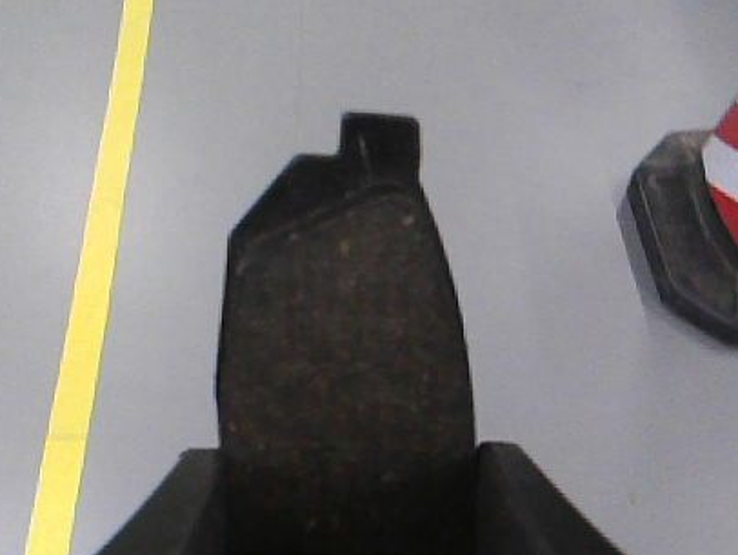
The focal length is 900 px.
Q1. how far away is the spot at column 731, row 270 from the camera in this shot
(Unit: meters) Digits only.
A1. 1.29

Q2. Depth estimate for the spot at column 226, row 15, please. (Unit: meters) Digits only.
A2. 1.69

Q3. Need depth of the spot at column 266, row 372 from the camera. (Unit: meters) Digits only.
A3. 0.13

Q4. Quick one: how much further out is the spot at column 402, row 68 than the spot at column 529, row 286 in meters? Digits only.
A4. 0.28

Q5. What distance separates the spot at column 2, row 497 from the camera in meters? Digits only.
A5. 1.11

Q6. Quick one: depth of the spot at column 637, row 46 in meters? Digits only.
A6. 1.65

